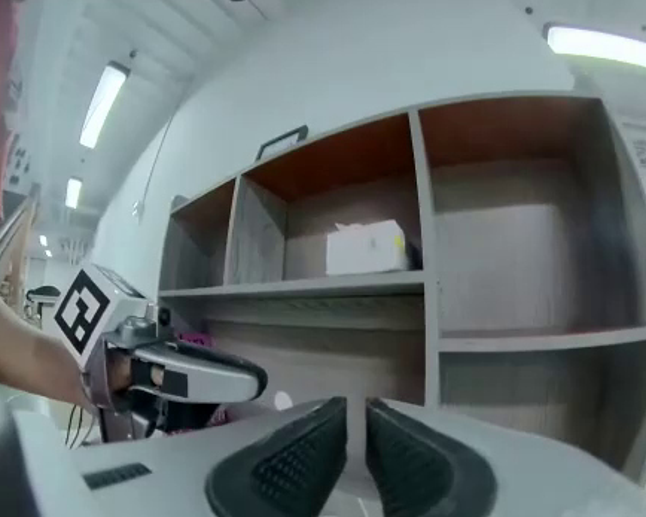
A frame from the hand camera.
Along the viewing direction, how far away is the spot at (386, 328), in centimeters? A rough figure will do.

Around 33 centimetres.

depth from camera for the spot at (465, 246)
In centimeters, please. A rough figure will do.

Around 30 centimetres.

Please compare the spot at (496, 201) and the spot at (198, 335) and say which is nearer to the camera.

The spot at (496, 201).

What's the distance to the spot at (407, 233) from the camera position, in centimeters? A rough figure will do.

Around 36 centimetres.

